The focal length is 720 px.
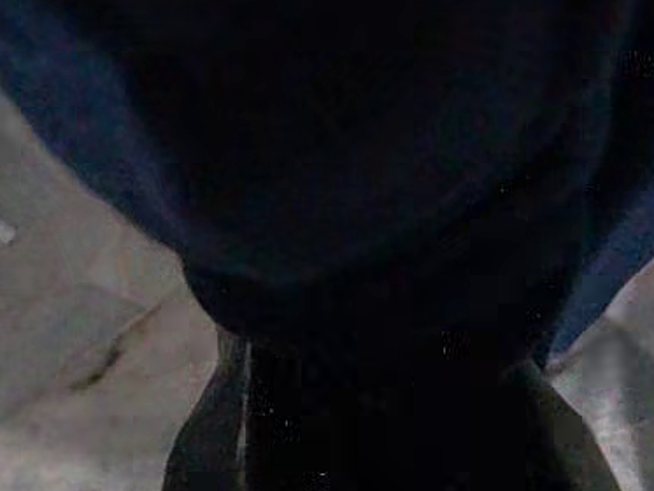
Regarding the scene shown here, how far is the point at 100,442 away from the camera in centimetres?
82.2

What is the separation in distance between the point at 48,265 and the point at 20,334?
92 mm

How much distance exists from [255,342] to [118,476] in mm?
821

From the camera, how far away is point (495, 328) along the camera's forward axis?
64 mm

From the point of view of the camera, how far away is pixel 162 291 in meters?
0.829

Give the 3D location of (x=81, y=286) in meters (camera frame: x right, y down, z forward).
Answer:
(-0.299, 0.051, 0.859)

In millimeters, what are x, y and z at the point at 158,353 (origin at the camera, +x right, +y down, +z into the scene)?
(-195, 126, 818)

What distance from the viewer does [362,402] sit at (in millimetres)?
63

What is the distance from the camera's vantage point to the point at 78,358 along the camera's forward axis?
846 millimetres

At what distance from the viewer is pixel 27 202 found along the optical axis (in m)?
0.896

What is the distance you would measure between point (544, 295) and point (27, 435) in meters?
0.905

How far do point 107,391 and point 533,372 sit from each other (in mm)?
828

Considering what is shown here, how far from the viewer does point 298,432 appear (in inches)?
2.42

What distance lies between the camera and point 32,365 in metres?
0.863

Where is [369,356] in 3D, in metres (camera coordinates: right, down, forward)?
(0.004, 0.010, 0.063)

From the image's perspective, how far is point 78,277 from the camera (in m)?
0.862
